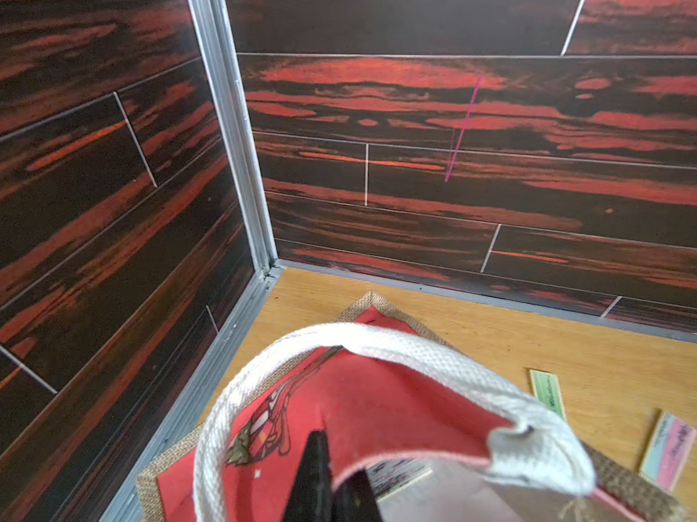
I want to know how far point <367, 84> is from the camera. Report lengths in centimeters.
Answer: 44.0 cm, roughly.
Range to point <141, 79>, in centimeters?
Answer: 35.9 cm or so.
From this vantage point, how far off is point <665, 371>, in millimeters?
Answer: That's 507 mm.
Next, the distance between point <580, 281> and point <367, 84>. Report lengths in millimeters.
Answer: Roughly 462 mm in a straight line.
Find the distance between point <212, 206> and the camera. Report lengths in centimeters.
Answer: Maybe 53.1 cm.
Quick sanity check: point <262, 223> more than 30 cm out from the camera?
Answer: yes
